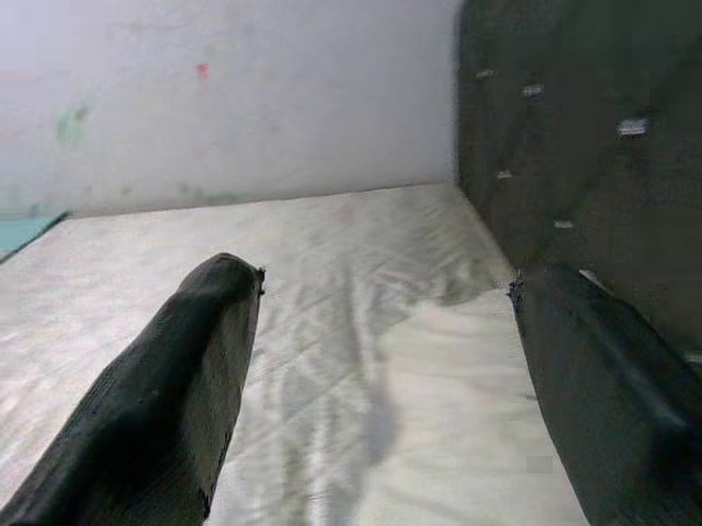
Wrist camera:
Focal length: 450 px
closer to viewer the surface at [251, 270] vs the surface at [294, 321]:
the surface at [251, 270]
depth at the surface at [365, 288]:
90.1 cm
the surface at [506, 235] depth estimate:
91.4 cm
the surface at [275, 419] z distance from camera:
64.2 cm
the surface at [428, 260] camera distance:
96.8 cm
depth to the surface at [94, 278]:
105.3 cm
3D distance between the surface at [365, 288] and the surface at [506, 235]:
30.8 cm
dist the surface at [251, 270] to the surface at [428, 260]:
88.4 cm
